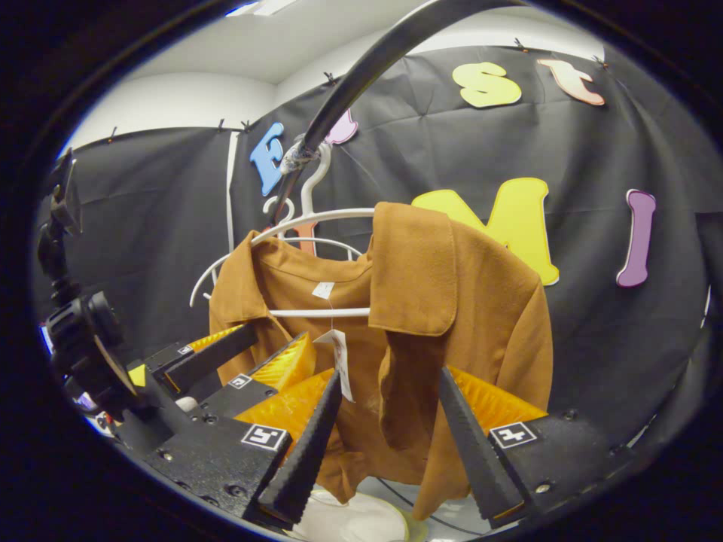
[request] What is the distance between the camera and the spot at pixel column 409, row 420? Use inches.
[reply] roughly 7.5 in
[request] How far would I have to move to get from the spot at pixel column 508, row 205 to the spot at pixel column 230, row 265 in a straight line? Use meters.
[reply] roughly 0.571 m
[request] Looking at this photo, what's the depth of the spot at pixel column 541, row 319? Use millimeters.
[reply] roughly 139 mm
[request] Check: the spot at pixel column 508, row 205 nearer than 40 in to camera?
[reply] yes
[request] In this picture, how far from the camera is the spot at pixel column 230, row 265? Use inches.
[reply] roughly 9.9 in
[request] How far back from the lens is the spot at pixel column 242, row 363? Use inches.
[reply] roughly 10.1 in
